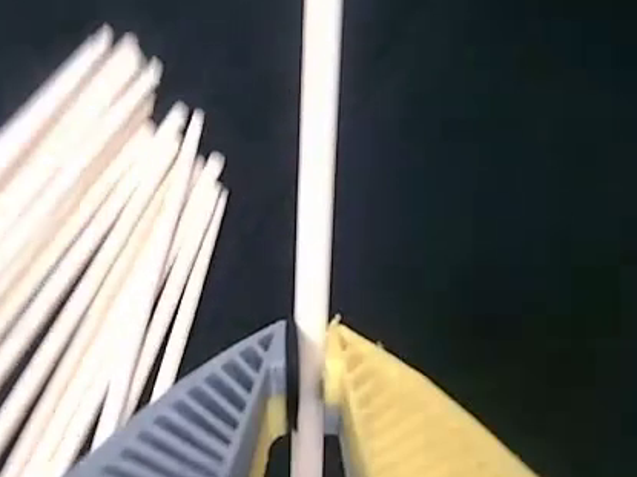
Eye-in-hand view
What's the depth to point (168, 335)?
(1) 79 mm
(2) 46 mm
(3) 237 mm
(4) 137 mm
(3) 237 mm
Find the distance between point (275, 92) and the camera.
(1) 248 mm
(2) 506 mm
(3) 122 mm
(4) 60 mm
(1) 248 mm
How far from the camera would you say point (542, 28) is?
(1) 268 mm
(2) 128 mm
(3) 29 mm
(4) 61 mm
(1) 268 mm
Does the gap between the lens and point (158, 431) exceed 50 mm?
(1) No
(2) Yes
(2) Yes
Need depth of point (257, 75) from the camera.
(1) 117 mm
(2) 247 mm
(2) 247 mm
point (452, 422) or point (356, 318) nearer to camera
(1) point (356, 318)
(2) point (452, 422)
(2) point (452, 422)
